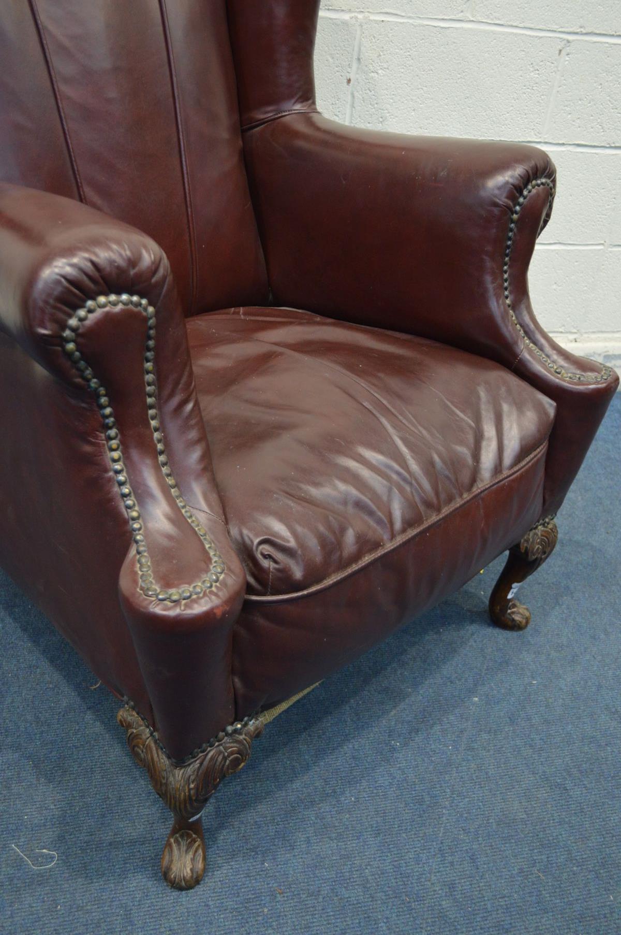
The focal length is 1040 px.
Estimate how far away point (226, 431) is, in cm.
125.6
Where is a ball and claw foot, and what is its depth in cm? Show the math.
Pixel: (188, 788)
Opposite edges: (180, 887), (197, 751)
Size in pixels = √((197 − 180)² + (887 − 751)²) = 137 px
Physical size ≈ 16.3 cm
Depth = focal length × physical size ÷ size in pixels = 1040 × 16.3 ÷ 137 = 123.7 cm
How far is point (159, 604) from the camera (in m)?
1.03
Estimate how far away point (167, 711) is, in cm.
114.1
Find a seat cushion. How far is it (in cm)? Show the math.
Pixel: (355, 482)
Opposite edges: (279, 700), (402, 335)
Size in pixels = √((402 − 279)² + (700 − 335)²) = 385 px
Physical size ≈ 47.9 cm
Depth = focal length × physical size ÷ size in pixels = 1040 × 47.9 ÷ 385 = 129.4 cm
